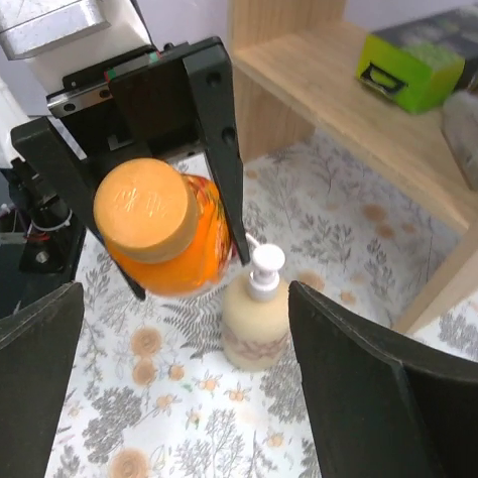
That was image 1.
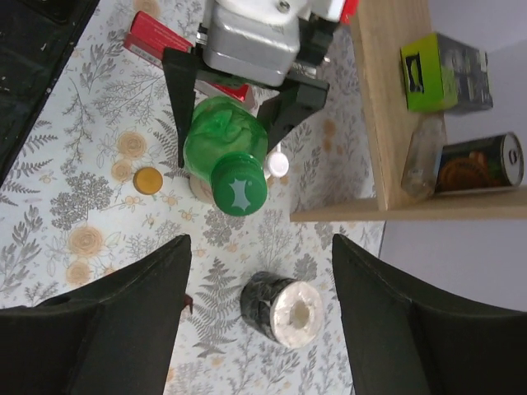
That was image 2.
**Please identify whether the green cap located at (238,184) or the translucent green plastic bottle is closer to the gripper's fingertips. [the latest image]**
the green cap

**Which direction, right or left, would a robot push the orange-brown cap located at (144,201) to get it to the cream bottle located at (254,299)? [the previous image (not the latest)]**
right

